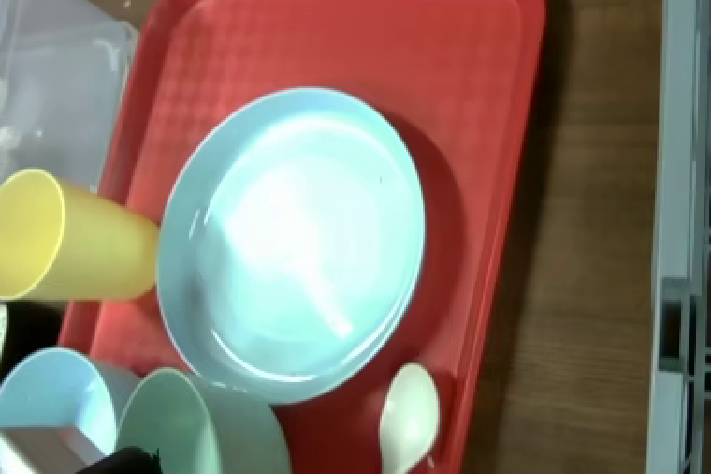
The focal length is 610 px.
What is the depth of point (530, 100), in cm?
31.2
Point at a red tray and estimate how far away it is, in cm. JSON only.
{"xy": [408, 30], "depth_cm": 36.5}
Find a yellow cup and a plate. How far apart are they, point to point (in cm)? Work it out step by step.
Yellow cup: pixel (64, 246), depth ≈ 32.8 cm
Plate: pixel (292, 222), depth ≈ 36.9 cm
Offset in the image plane ≈ 11.6 cm
Depth offset = 36.9 - 32.8 = 4.1 cm
Total distance = √(offset in the image plane² + depth offset²) = √(11.6² + 4.1²) = 12.3 cm
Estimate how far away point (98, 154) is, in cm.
44.7
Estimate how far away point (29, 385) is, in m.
0.372
